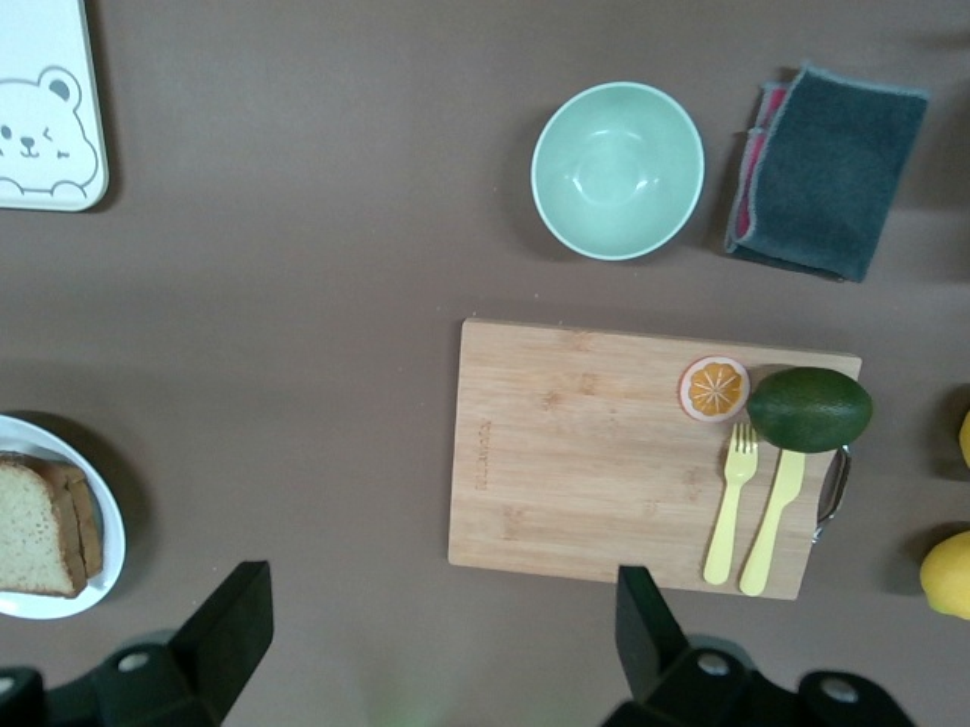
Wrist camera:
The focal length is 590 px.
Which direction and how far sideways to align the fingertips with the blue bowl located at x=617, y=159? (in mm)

113 millimeters to the right, more or less.

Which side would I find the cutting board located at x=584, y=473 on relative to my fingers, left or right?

The answer is right.

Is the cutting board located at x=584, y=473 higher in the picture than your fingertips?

Yes.

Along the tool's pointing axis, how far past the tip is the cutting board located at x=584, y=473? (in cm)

Roughly 35.6 centimeters.

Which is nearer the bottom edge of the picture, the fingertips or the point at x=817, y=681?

The point at x=817, y=681 is closer to the bottom edge than the fingertips.

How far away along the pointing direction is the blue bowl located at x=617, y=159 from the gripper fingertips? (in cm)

I'd say 31.1 centimeters.

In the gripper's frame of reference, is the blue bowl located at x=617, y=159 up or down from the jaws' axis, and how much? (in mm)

In the tool frame, the vertical correction needed to align with the blue bowl located at x=617, y=159 is 185 millimeters up.

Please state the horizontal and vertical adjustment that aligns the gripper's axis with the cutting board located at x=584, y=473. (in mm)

The gripper should go 100 millimeters to the right and 79 millimeters down.

